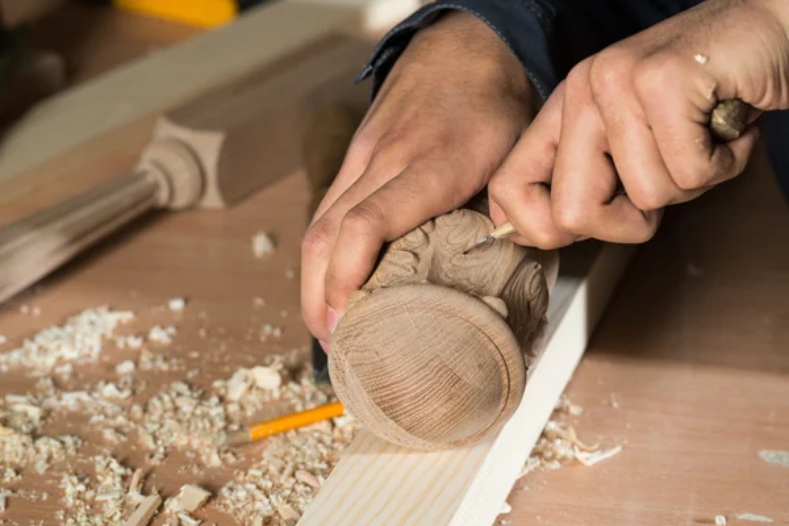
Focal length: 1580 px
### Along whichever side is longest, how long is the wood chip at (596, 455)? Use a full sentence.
In the real world, the longest dimension of the wood chip at (596, 455) is about 0.8 inches.

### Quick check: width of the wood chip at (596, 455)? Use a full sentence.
To grasp the wood chip at (596, 455), the gripper must open about 0.2 inches.

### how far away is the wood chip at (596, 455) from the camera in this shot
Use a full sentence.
Looking through the camera, the wood chip at (596, 455) is about 28.2 inches away.

